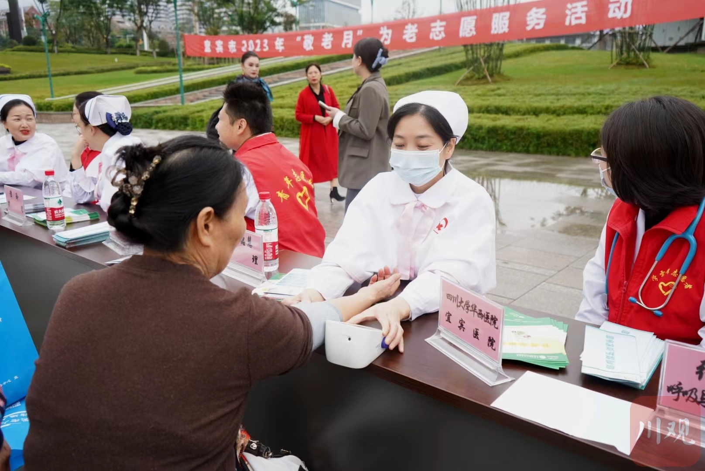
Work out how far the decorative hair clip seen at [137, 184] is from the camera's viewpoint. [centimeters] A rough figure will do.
I'd say 127 cm.
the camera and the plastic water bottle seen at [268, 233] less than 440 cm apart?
Yep
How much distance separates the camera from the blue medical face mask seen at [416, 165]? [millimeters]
That's 1879 mm.
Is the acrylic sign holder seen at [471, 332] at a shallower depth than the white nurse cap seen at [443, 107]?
Yep
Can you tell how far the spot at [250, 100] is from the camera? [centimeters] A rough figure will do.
It's 254 cm away.
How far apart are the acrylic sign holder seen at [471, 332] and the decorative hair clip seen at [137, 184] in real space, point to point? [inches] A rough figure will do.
Straight line: 28 in.
